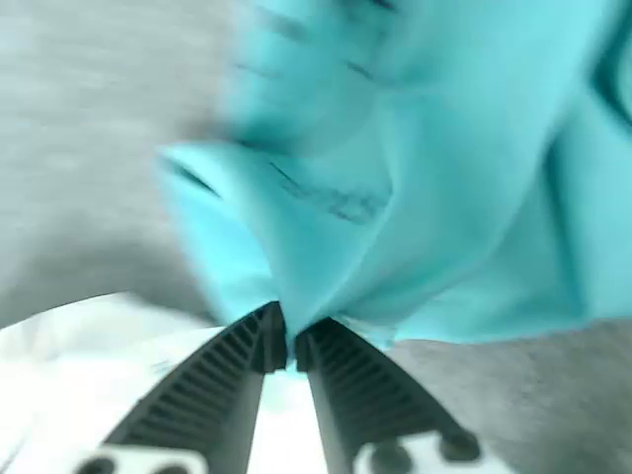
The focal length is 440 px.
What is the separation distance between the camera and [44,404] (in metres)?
0.173

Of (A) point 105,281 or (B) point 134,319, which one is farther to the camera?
(A) point 105,281

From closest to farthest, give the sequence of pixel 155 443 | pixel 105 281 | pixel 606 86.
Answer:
pixel 155 443
pixel 606 86
pixel 105 281

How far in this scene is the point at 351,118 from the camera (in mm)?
203

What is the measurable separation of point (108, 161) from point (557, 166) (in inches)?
8.84

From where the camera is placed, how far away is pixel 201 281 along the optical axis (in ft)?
0.804

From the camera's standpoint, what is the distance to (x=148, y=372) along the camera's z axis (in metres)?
0.191

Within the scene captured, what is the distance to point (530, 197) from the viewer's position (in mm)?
183

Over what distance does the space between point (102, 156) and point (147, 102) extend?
0.041m

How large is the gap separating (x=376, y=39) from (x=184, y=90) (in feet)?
0.340

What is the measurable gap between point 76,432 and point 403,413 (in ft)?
0.468

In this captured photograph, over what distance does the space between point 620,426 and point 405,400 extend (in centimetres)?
17.4

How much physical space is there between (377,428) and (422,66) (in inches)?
6.18

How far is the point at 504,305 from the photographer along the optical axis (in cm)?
18.8

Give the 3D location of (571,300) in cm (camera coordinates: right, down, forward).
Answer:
(10.5, 2.5, 18.3)

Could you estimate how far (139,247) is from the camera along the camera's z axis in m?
0.252

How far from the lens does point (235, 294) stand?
0.696 ft

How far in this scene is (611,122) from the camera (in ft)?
0.556

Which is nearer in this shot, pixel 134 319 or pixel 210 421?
pixel 210 421

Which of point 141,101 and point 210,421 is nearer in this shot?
point 210,421

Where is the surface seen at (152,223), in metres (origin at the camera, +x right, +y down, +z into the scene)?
(-0.090, -0.008, 0.248)

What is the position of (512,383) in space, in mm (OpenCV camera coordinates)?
(94, 69, 213)

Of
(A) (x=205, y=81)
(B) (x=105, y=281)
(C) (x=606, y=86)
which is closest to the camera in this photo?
(C) (x=606, y=86)
